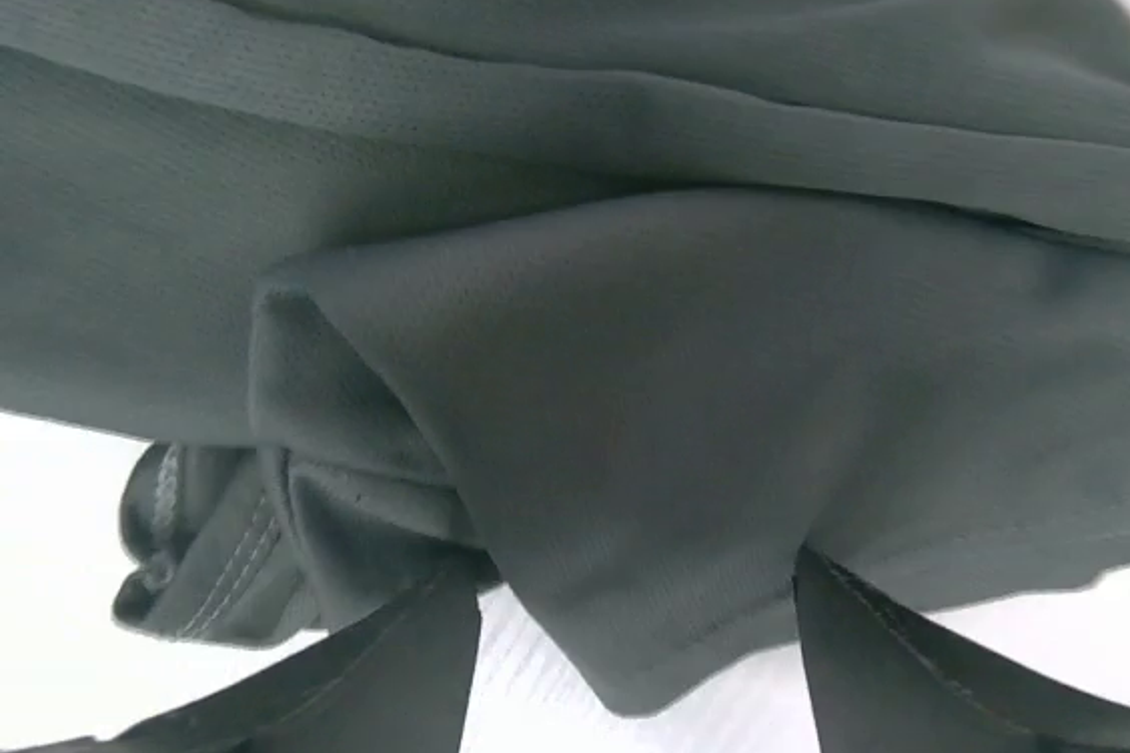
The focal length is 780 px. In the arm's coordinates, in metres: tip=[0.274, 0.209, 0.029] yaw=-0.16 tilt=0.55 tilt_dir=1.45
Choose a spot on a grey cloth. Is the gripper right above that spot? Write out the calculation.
Grey cloth: at (662, 449)
Where the gripper would land: (636, 571)
Gap right in the picture: about 0.005 m
Gap up in the picture: about 0.028 m
Picture right, in the arm's axes = (cos(yaw), sin(yaw)) = (cos(-0.16), sin(-0.16)) = (0.987, -0.159)
Picture up, in the arm's axes = (-sin(yaw), cos(yaw)) = (0.159, 0.987)
Move = gap right * picture right + gap up * picture up = 0.005 * (0.987, -0.159) + 0.028 * (0.159, 0.987) = (0.009, 0.027) m
New position = tip + move = (0.274, 0.209) + (0.009, 0.027) = (0.283, 0.236) m
Distance to move = sqrt(0.009^2 + 0.027^2) = 0.028 m
Lined up (within 0.02 m)? 0.028 >= 0.02, so no
